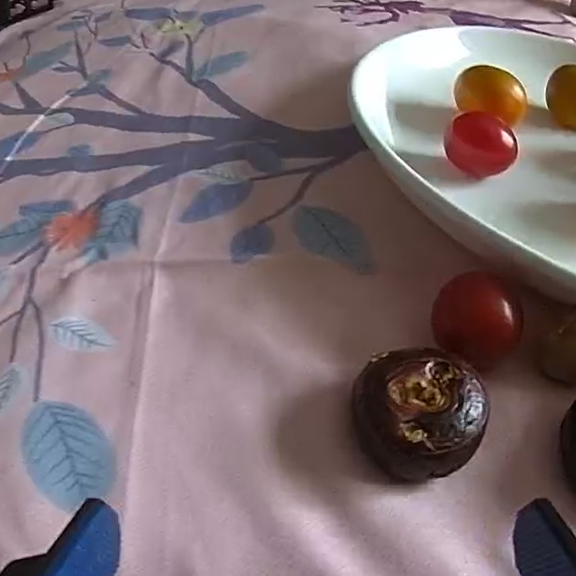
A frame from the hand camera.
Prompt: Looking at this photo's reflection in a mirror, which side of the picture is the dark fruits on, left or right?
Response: left

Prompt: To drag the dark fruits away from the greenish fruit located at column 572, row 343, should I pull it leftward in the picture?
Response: yes

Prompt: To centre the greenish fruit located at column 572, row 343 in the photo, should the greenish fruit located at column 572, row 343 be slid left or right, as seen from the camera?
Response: left

